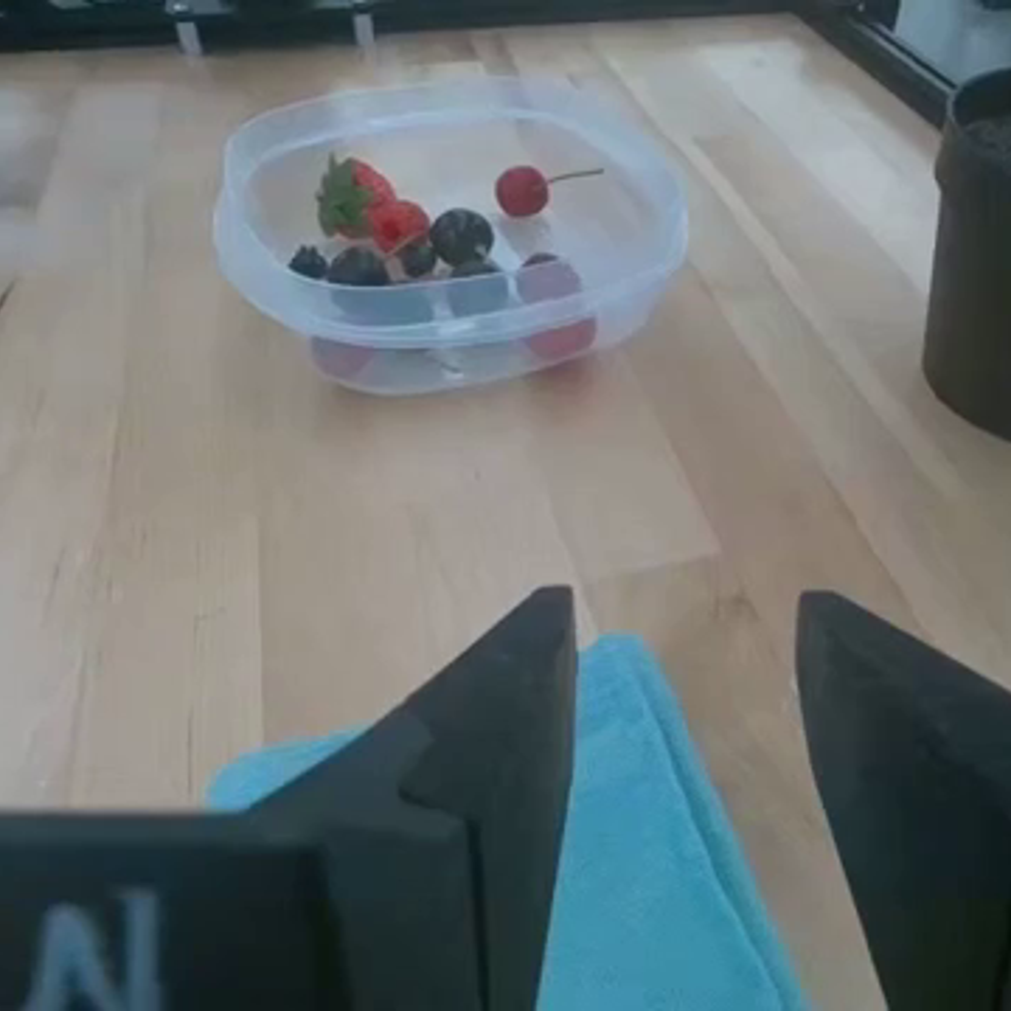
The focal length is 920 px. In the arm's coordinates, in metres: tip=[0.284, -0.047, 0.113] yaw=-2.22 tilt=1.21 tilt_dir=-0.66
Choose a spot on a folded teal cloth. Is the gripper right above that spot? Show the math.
Folded teal cloth: pixel (630, 815)
Spot straight below the gripper: (639, 990)
Gap right in the image ≈ -0.002 m
Gap up in the image ≈ 0.035 m
Image right, in the arm's axes = (cos(yaw), sin(yaw)) = (cos(-2.22), sin(-2.22)) = (-0.605, -0.797)
Image up, in the arm's axes = (-sin(yaw), cos(yaw)) = (0.797, -0.605)
Move = gap right × image right + gap up × image up = -0.002 × (-0.605, -0.797) + 0.035 × (0.797, -0.605) = (0.029, -0.020) m
New position = tip + move = (0.284, -0.047) + (0.029, -0.020) = (0.313, -0.067) m
Length of the move = √(0.029² + (-0.020)²) = 0.035 m
Lined up (within 0.02 m)? 0.035 ≥ 0.02, so no
